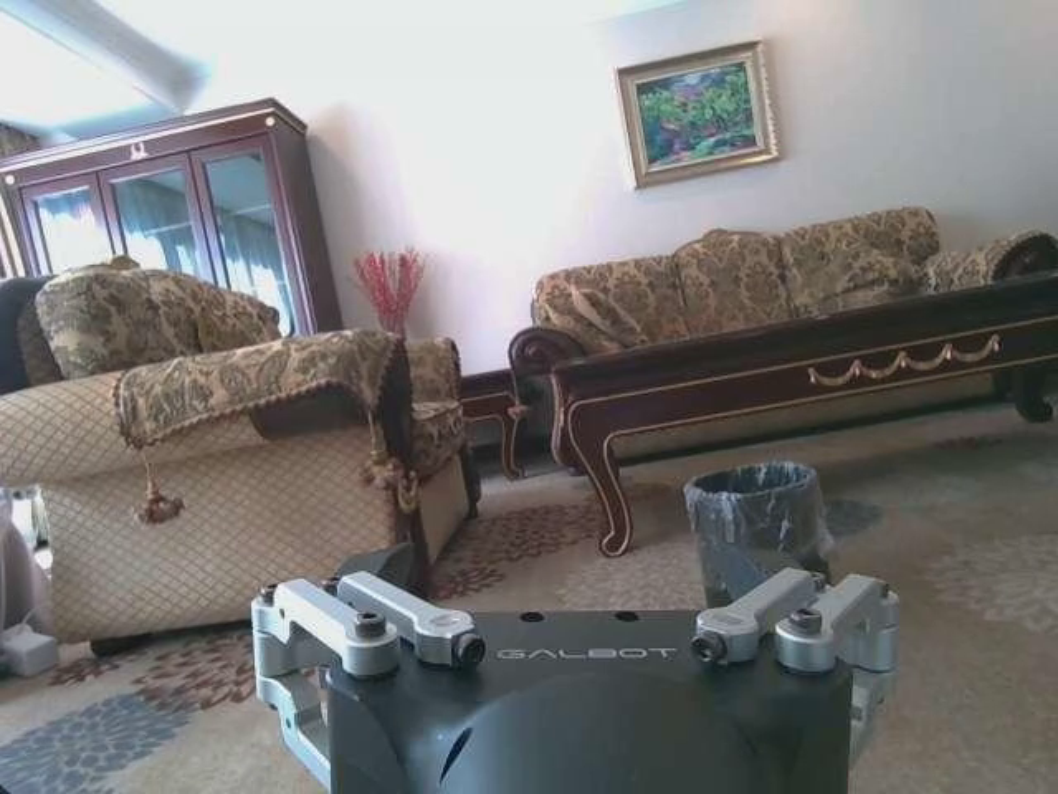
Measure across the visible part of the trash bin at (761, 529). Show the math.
Physical span ~ 21.0 cm
Edges: (696, 543), (824, 516)
Span in the image = sqrt((824 - 696)**2 + (543 - 516)**2) = 131 px
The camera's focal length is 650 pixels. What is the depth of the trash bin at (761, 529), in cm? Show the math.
Distance = focal length * physical span / span in the image = 650 * 21.0 / 131 = 104.2 cm
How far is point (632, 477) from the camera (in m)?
2.557
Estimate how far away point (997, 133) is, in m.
3.379
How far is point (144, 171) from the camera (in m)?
3.305
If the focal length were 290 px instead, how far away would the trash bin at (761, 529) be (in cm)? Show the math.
Distance = focal length * physical span / span in the image = 290 * 21.0 / 131 = 46.5 cm
